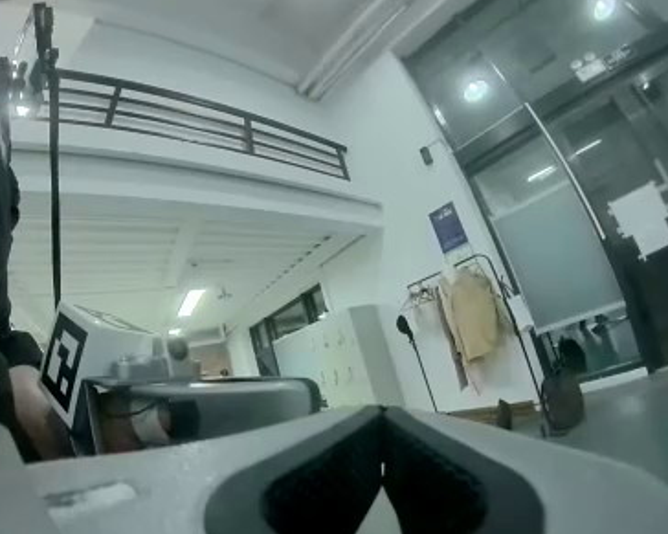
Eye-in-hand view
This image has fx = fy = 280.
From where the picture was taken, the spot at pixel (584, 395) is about 5.5 feet away.
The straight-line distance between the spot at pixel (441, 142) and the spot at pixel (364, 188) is 3.2 feet.
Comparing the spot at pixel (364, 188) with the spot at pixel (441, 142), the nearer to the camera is the spot at pixel (441, 142).
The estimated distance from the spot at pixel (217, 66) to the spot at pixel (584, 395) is 16.4 feet.
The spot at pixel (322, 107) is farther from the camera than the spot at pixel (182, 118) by 4.7 feet.
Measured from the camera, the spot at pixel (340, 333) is 9.9 feet away.
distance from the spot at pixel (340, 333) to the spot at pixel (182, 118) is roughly 8.6 feet
